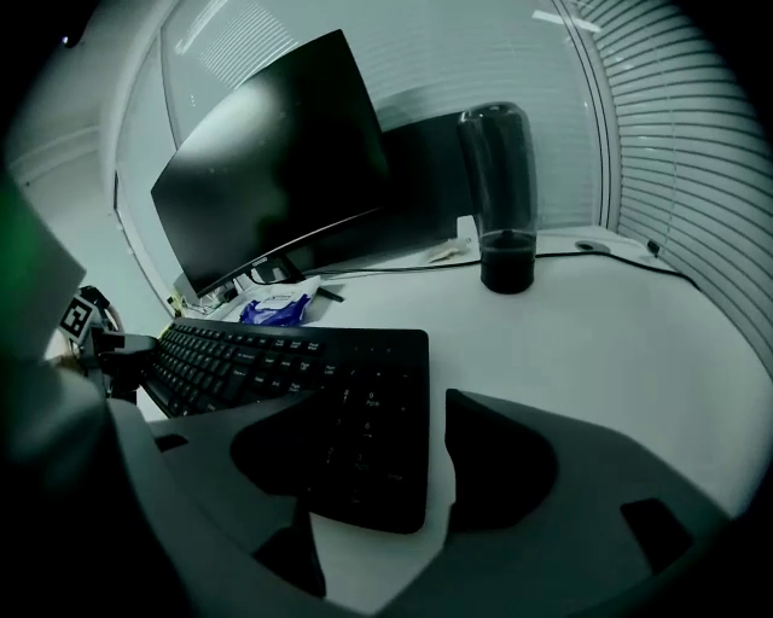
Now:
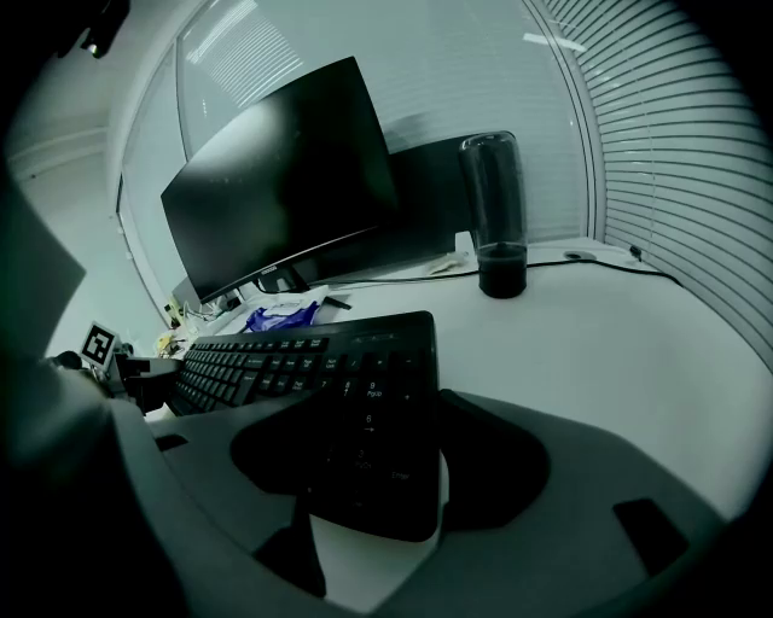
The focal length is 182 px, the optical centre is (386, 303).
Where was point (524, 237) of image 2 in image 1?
[533, 223]
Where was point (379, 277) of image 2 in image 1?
[375, 265]
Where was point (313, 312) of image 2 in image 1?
[303, 305]
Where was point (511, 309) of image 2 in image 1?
[516, 305]
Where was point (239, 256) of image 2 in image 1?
[231, 248]
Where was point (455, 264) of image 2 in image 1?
[457, 252]
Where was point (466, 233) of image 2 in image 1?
[469, 217]
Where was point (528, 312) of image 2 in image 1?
[535, 308]
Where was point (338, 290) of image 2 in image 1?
[333, 279]
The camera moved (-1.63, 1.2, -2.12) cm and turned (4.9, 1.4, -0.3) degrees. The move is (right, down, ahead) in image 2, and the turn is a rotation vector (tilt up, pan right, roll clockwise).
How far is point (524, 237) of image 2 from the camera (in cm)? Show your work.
Match in image 1: (533, 223)
Lens distortion: too large to triangulate
Depth by eye ≈ 18.8 cm
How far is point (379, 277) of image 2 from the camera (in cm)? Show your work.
Match in image 1: (375, 265)
Lens distortion: small
With the camera's turn undone = (375, 265) rotated by (-4.9, -1.4, 0.3) degrees = (371, 281)
Shift in x = 371 - 379 = -8 px, too small to triangulate
Depth by eye ≈ 41.8 cm
